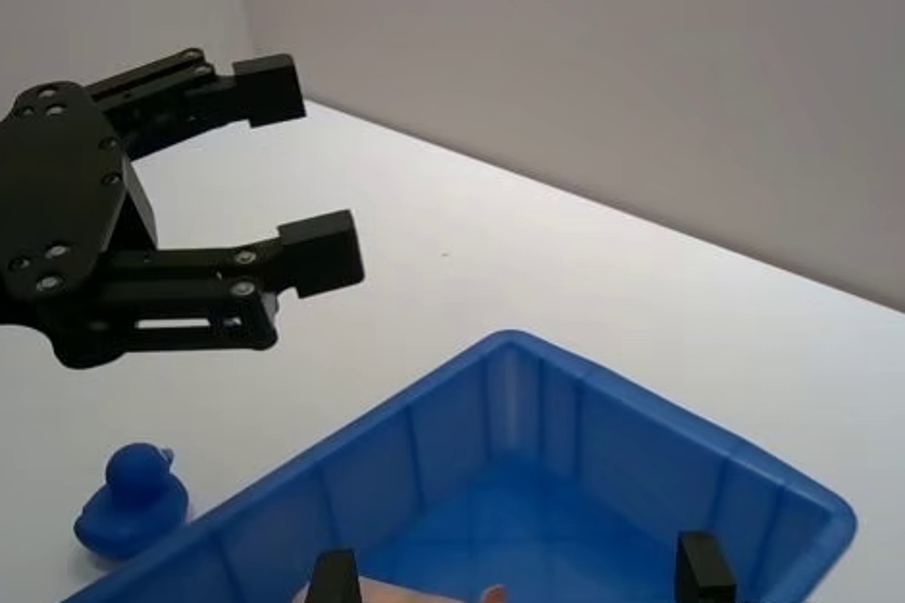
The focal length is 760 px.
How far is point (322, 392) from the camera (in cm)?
43.8
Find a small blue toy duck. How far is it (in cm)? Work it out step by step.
Location: (133, 490)
Edges: (108, 561), (168, 450)
Size in the image = sqrt((168 - 108)^2 + (561 - 450)^2) = 126 px
Real size ≈ 5.4 cm
Distance from the camera = focal length * real size / size in the image = 760 * 5.4 / 126 = 32.6 cm
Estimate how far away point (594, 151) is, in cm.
60.2
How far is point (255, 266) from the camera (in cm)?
17.8
